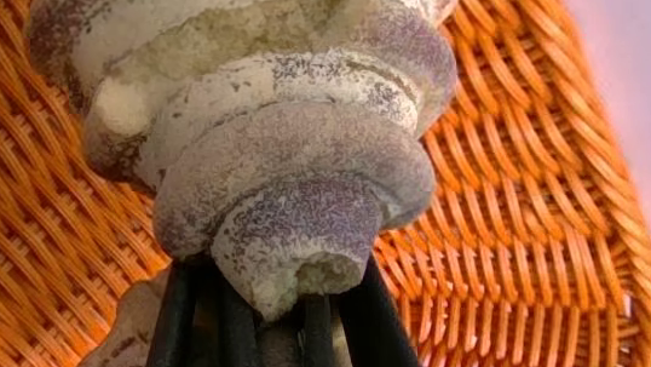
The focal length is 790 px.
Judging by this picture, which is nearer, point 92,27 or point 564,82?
point 92,27

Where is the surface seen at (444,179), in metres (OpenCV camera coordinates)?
(0.035, -0.001, 0.250)

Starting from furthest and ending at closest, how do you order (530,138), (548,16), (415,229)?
(415,229) → (530,138) → (548,16)

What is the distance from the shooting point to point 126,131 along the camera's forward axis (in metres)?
0.099

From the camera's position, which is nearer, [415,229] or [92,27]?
[92,27]

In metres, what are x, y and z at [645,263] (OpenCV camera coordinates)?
(0.093, 0.024, 0.250)

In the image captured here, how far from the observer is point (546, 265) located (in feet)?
0.844

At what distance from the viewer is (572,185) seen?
24.0 centimetres

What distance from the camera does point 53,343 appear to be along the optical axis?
0.646 feet

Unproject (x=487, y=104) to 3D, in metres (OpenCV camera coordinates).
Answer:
(0.043, -0.021, 0.230)

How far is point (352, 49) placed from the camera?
0.324 ft

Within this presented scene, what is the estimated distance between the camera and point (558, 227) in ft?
0.818

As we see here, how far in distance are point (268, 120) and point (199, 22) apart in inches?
0.58

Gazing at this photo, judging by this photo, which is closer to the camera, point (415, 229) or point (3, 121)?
point (3, 121)

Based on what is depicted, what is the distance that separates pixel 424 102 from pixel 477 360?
0.177 metres

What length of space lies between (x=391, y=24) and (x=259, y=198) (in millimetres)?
27

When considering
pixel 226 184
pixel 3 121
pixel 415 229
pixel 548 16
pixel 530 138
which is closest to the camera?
pixel 226 184

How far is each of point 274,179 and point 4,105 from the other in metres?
0.120

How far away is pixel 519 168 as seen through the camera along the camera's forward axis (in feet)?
0.792

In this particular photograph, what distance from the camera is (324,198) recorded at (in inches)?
3.62

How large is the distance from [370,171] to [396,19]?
1.9 cm

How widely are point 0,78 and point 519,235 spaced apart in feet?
0.523

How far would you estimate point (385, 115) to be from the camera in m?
0.099
